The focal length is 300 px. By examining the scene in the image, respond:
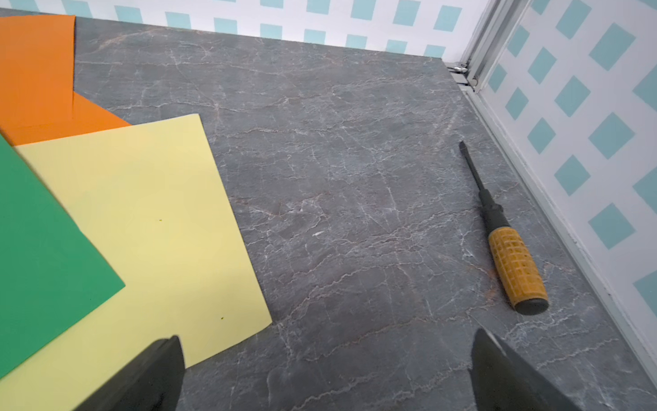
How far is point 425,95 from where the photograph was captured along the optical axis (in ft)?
1.188

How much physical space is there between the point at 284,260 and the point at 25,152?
20.8cm

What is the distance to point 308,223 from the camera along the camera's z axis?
223 millimetres

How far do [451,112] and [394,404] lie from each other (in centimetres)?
29.4

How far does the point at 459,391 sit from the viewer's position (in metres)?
0.172

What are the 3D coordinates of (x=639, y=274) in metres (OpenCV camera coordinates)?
(0.256, 0.053, 0.259)

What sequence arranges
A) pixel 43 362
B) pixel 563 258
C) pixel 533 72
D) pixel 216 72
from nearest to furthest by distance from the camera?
pixel 43 362 → pixel 563 258 → pixel 216 72 → pixel 533 72

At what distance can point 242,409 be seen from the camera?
15.0 cm

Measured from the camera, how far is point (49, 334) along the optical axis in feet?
0.502

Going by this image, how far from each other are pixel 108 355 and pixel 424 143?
28.7cm

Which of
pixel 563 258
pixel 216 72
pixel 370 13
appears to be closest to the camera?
pixel 563 258

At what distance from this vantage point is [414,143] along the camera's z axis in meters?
0.302

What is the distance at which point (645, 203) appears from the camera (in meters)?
0.254

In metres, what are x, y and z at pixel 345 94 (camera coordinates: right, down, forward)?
(0.019, -0.116, 0.335)

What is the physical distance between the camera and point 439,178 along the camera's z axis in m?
0.275

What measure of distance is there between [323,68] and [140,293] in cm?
29.6

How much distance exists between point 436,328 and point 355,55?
33.2 cm

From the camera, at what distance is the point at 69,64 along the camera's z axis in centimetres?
28.7

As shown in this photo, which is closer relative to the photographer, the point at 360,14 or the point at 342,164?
the point at 342,164

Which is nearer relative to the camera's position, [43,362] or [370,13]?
[43,362]

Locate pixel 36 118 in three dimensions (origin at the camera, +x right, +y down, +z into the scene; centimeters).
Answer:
(-23.9, -6.6, 23.8)

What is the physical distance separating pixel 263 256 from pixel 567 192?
1.037 feet

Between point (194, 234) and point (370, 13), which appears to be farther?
point (370, 13)
